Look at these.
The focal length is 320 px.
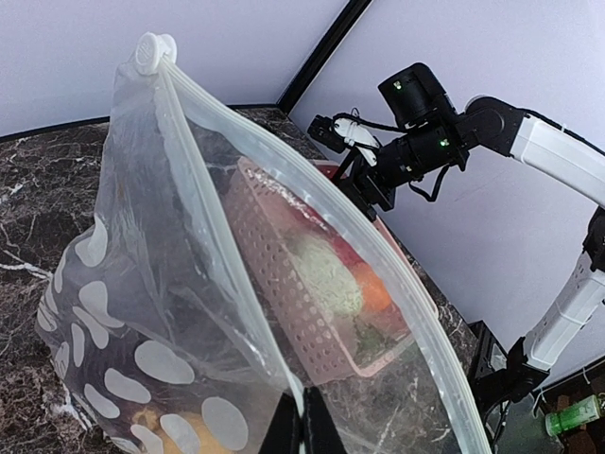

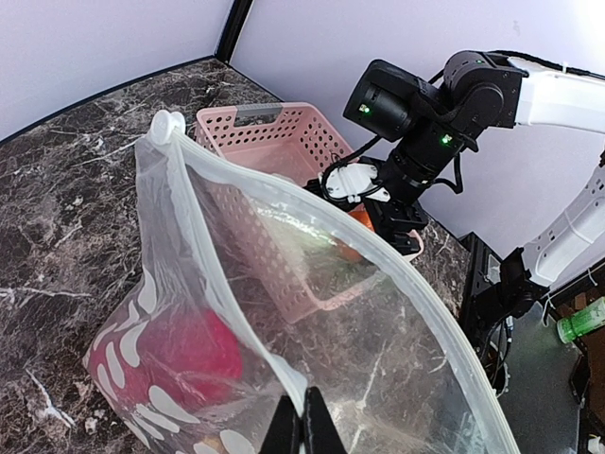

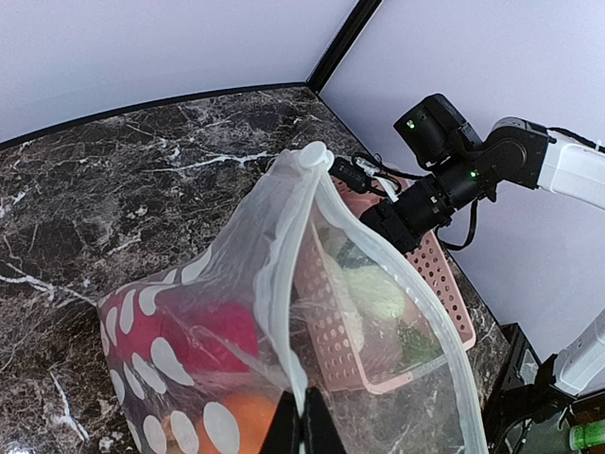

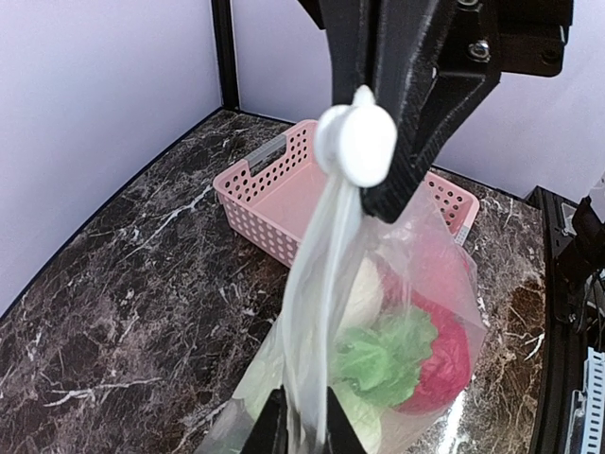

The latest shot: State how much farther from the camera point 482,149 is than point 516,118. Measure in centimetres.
7.6
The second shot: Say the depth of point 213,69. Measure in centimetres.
61.8
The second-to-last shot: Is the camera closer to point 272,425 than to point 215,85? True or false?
True.
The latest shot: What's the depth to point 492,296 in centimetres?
37.8
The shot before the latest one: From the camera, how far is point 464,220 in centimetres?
60.9
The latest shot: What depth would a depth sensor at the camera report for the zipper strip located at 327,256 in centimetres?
7.1
